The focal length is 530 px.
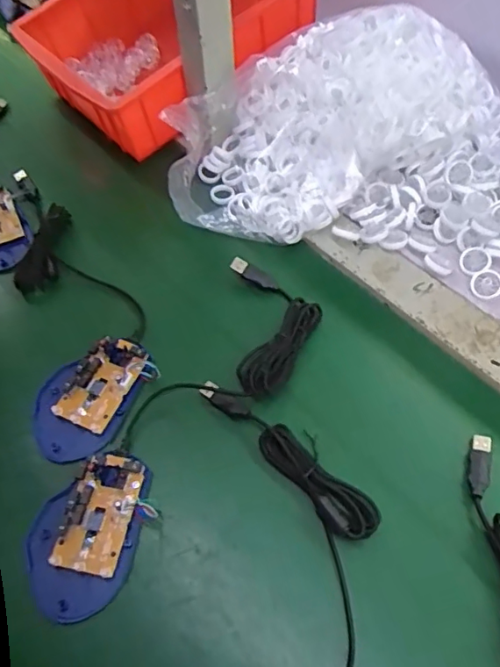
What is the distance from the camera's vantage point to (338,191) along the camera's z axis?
51.6 cm

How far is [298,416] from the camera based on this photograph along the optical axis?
415 millimetres

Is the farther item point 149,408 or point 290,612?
point 149,408

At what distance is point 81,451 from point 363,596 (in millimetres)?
227

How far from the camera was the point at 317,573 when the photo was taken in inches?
14.05

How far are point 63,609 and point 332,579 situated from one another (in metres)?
0.18

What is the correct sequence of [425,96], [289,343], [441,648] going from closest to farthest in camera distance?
[441,648] → [289,343] → [425,96]

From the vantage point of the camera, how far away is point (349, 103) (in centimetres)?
54.3

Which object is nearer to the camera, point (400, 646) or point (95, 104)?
point (400, 646)

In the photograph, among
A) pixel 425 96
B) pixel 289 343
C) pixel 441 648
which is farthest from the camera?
pixel 425 96

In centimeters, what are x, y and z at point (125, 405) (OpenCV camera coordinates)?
(-10.0, 5.8, 42.4)

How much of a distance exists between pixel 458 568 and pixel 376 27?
501 mm

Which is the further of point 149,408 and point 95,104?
point 95,104

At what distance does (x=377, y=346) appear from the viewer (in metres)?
0.45

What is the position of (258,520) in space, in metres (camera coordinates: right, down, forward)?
(0.006, 0.134, 0.376)

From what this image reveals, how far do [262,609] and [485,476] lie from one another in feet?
0.60

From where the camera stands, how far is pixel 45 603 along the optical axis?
1.130 feet

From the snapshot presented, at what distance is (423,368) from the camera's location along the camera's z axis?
0.44 metres

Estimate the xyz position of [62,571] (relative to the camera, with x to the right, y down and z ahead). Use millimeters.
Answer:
(-126, 160, 355)

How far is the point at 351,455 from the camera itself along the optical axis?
39.9cm

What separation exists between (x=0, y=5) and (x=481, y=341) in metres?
0.87

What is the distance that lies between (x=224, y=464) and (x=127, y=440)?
7.6 centimetres

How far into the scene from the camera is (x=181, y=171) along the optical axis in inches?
21.46
